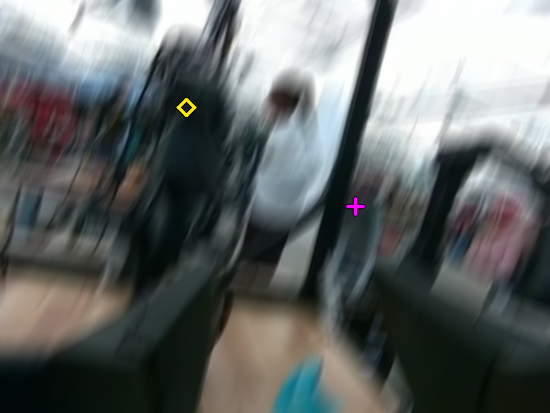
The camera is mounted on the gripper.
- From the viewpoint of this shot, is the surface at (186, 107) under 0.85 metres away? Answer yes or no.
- Yes
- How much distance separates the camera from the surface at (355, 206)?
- About 2.65 metres
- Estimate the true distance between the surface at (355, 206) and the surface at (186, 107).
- About 2.34 metres
